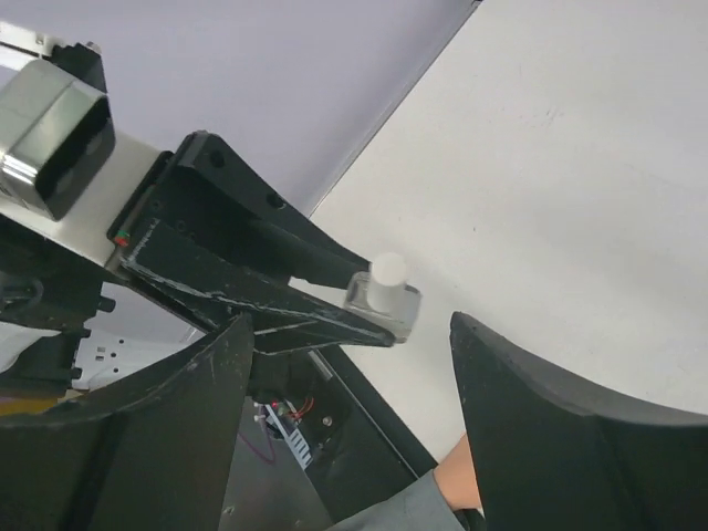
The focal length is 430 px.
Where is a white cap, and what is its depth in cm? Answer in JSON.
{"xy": [389, 270], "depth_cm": 17.4}
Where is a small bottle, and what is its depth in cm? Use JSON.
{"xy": [382, 298], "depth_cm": 18.6}
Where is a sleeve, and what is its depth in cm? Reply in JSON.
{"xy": [418, 508], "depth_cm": 49.1}
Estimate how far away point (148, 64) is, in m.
0.612
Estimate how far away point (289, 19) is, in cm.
68.7
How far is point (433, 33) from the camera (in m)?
0.858
